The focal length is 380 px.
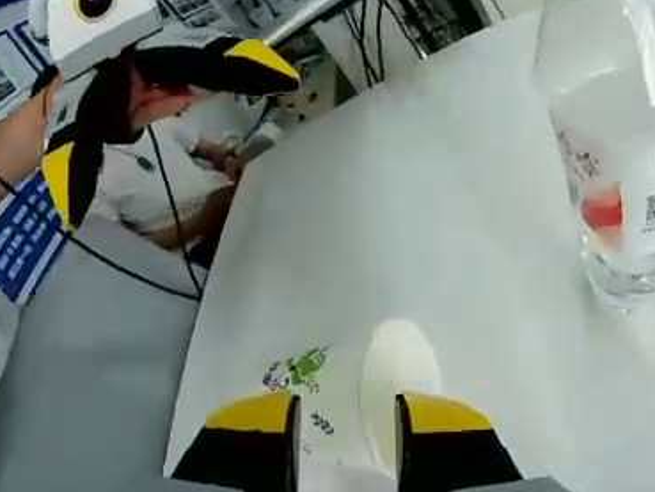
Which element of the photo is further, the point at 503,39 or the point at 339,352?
the point at 503,39

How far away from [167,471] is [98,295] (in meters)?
0.19

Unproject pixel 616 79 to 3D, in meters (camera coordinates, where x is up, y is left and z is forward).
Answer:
(0.038, -0.068, 0.062)

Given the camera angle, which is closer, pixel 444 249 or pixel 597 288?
pixel 597 288

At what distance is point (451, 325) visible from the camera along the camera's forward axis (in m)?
0.20

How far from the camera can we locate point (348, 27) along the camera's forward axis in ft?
5.23

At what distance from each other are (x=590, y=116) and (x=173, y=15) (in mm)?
3871

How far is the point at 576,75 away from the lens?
0.241 feet

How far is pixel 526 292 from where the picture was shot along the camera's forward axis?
7.08 inches

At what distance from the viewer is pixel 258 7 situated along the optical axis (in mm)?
4273

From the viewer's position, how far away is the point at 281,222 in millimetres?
386

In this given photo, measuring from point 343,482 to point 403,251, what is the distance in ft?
0.51

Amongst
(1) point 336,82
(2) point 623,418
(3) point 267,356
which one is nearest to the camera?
(2) point 623,418

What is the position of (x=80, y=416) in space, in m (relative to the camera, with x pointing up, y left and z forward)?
(-0.156, 0.221, 0.256)

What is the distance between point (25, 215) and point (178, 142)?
2.913 feet

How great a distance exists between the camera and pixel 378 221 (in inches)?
11.54

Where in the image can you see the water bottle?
(625,77)

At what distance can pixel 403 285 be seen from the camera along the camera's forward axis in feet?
0.78
